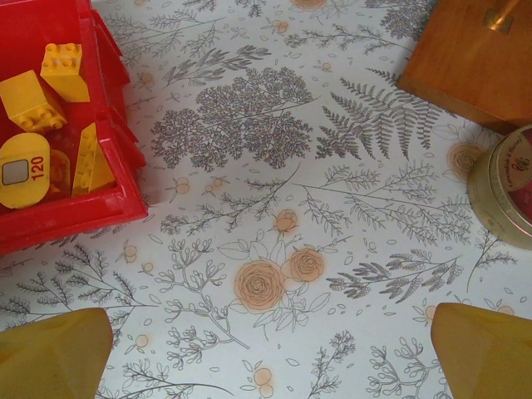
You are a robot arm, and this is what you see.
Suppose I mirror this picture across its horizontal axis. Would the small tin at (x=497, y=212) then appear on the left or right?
right
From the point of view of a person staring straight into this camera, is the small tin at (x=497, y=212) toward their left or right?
left
